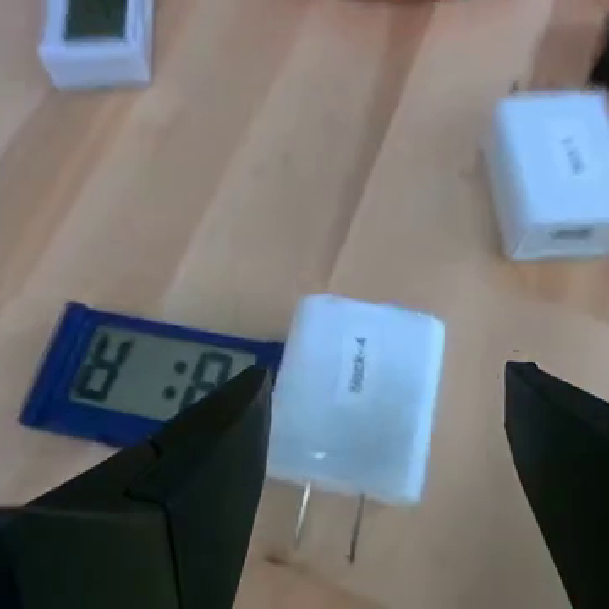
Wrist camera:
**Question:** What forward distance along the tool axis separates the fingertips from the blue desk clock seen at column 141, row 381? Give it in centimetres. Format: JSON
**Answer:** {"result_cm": 3.4}

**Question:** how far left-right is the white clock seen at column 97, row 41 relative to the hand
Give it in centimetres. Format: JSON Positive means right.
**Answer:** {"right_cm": -10.1}

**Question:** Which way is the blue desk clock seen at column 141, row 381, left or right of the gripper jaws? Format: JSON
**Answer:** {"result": "left"}

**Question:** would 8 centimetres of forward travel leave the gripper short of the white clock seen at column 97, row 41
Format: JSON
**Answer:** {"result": true}

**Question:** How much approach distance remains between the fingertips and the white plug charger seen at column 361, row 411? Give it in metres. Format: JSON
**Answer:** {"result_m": 0.016}

